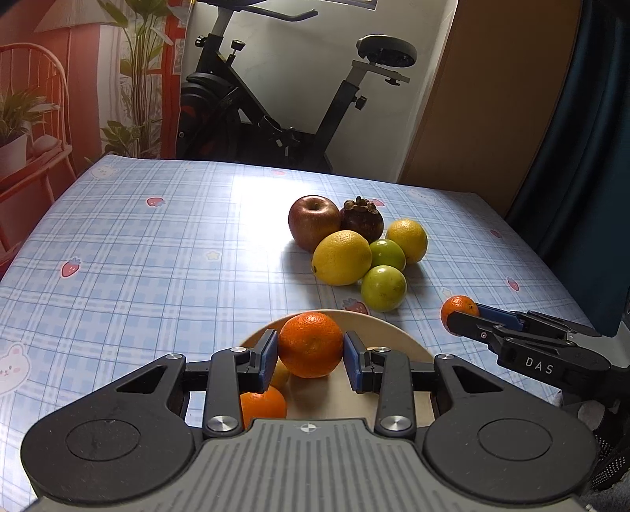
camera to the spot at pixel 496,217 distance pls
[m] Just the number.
0.587
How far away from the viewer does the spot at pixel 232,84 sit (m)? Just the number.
0.957
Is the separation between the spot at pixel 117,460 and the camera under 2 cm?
no
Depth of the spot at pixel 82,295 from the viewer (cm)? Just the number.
23.4
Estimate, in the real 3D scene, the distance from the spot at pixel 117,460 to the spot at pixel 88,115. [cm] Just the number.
93.9
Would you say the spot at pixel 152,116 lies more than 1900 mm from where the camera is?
no
